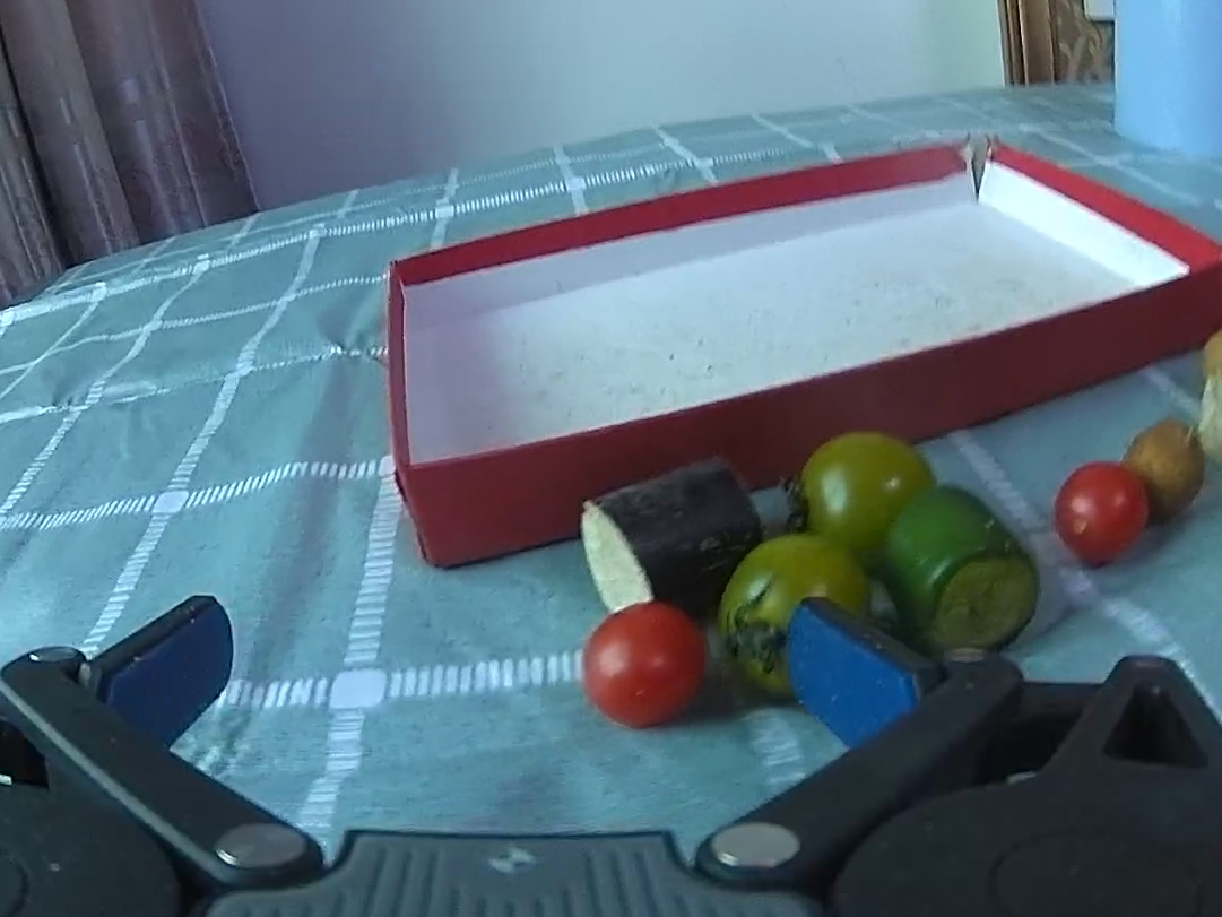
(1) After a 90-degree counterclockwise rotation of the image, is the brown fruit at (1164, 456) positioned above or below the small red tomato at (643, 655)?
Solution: above
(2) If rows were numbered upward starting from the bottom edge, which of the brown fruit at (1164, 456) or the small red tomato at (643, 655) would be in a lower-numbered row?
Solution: the small red tomato
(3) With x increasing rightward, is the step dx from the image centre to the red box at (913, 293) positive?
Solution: yes
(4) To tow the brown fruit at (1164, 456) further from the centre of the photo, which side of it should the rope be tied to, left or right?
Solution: right
